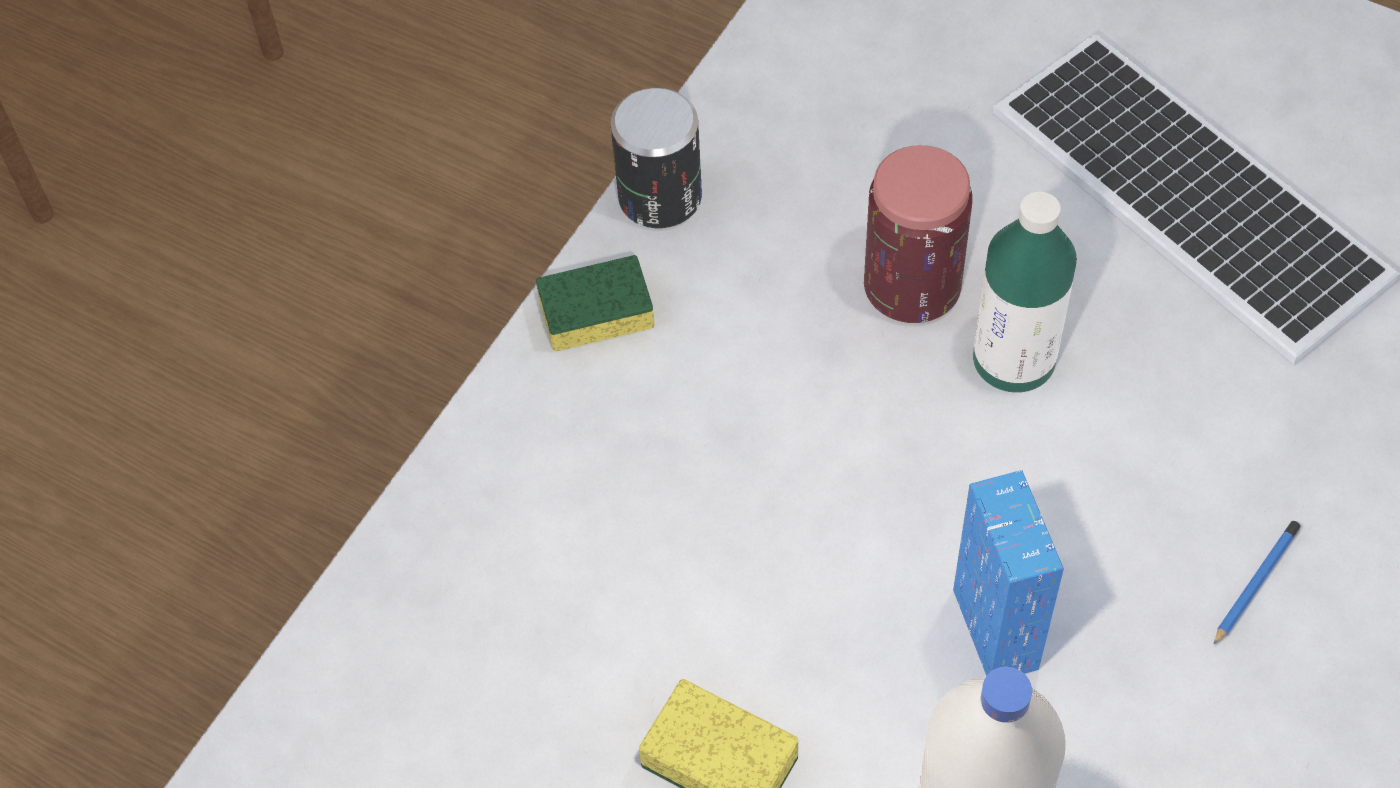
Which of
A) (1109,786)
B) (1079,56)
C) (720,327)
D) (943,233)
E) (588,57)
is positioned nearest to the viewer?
(1109,786)

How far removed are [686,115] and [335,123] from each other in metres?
1.133

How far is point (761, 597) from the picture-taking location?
166.8 centimetres

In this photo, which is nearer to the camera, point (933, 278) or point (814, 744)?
point (814, 744)

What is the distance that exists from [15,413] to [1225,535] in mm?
1544

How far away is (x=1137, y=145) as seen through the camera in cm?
187.1

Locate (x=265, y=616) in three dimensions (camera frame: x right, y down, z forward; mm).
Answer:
(-497, 255, 2428)

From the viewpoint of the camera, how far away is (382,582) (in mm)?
1686

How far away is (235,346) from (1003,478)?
1364mm

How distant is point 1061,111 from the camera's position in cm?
189.8

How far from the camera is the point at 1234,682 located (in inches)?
63.68

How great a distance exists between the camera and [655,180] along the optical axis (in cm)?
179.7

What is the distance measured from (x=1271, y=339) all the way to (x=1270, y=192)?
0.149 m

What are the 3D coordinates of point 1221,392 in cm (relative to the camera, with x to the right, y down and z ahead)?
(43.1, -0.1, 175.4)

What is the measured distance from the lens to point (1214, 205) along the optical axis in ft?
6.018

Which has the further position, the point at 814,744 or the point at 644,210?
the point at 644,210

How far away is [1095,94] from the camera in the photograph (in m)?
1.903
